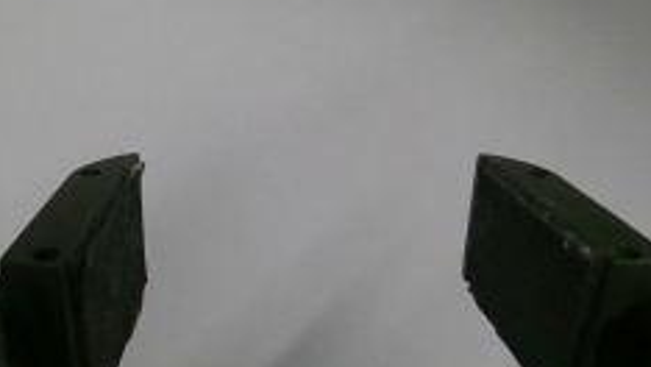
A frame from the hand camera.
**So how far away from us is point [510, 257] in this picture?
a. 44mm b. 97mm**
b.

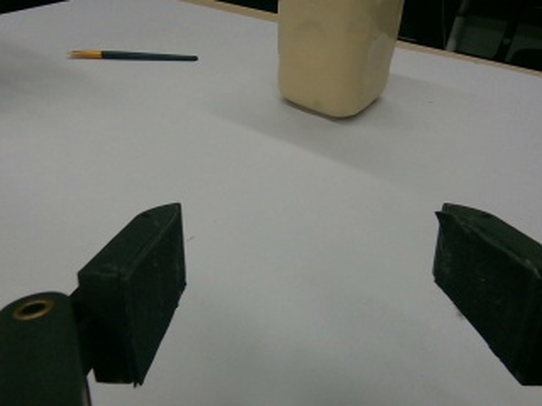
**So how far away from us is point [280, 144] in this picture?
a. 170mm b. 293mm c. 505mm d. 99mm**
b.

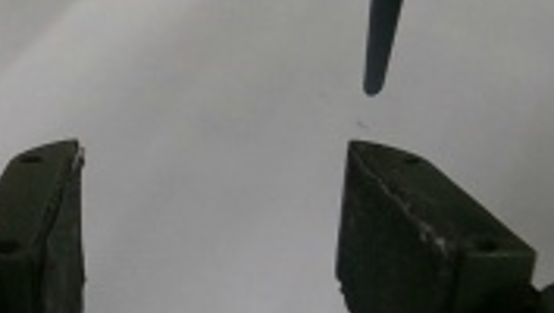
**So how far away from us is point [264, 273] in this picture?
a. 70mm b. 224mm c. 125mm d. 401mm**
b.

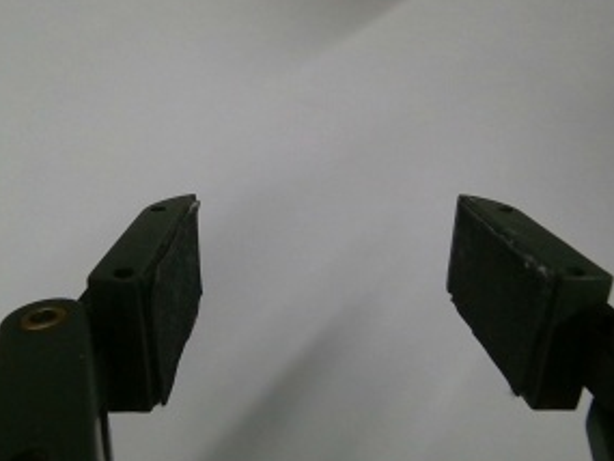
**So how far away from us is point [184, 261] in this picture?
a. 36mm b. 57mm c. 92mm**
c.

